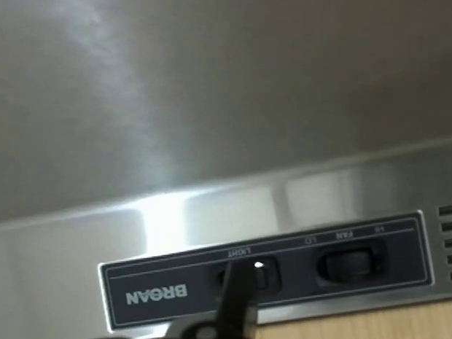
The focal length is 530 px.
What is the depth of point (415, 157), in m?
0.215
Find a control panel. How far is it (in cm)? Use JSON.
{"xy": [300, 275], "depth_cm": 22.6}
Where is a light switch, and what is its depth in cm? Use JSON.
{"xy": [268, 275], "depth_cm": 22.9}
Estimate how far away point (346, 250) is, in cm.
22.2
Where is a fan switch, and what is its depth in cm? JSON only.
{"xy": [350, 264], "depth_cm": 21.7}
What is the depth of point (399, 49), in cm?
15.9
